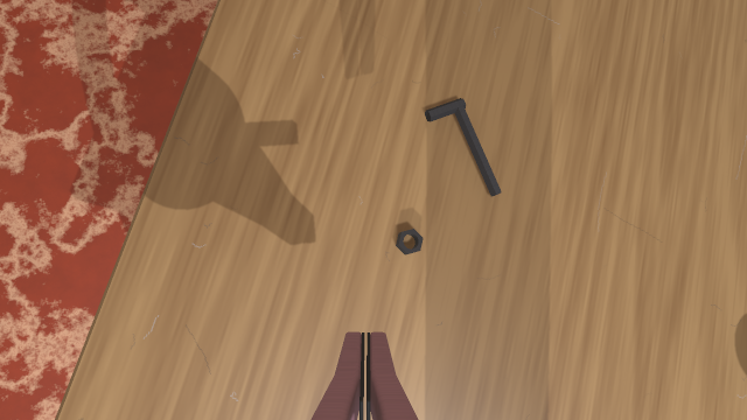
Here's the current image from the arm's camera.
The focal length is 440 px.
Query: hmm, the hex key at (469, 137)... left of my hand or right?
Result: Right.
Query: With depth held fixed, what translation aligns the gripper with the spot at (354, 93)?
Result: Left by 1 cm / up by 10 cm.
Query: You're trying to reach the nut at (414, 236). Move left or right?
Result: Right.
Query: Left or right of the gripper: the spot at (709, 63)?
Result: Right.
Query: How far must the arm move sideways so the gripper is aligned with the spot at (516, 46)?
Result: Right by 10 cm.
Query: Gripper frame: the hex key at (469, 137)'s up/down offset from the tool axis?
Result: Up by 8 cm.
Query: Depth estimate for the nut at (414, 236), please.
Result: 25 cm.
